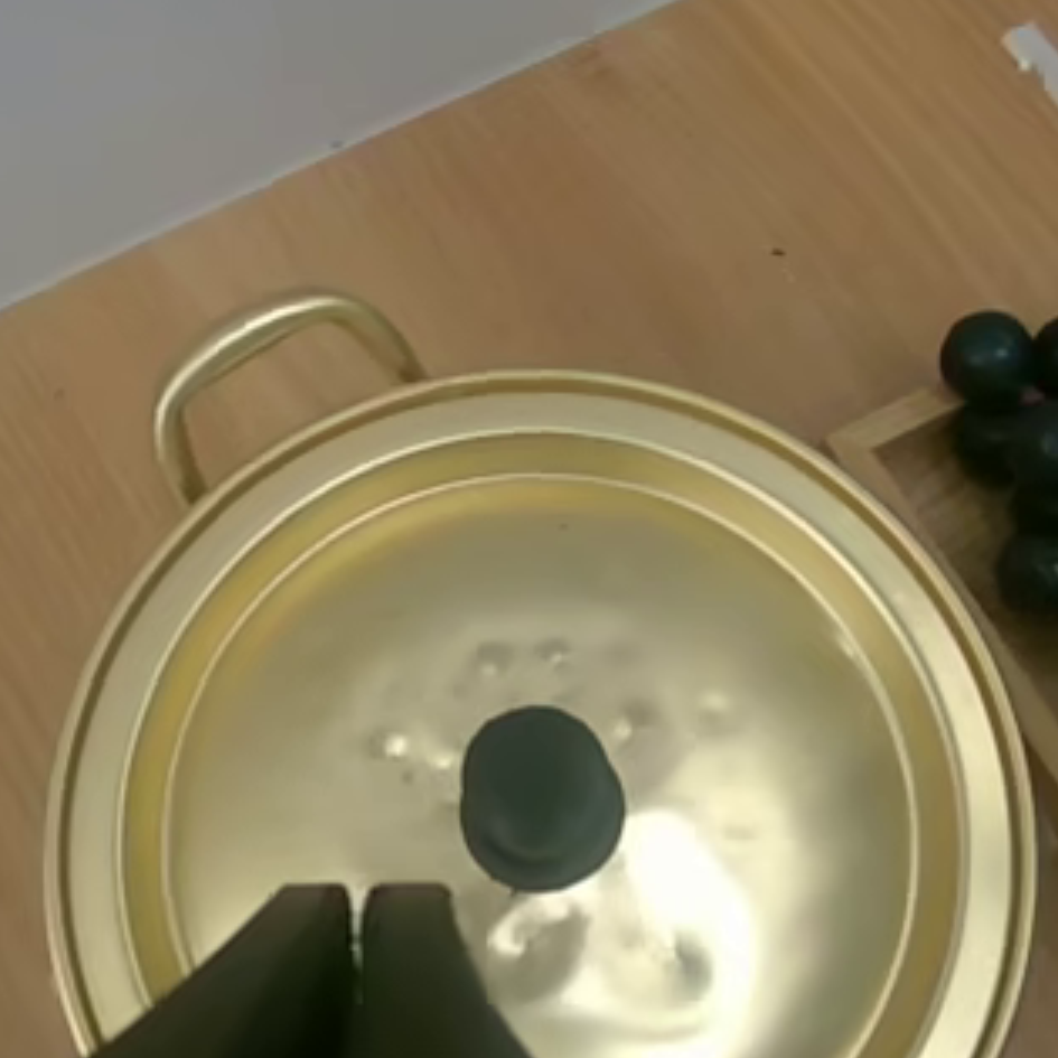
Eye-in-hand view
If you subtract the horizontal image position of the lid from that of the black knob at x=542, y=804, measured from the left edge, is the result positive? no
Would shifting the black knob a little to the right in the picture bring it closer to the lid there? yes
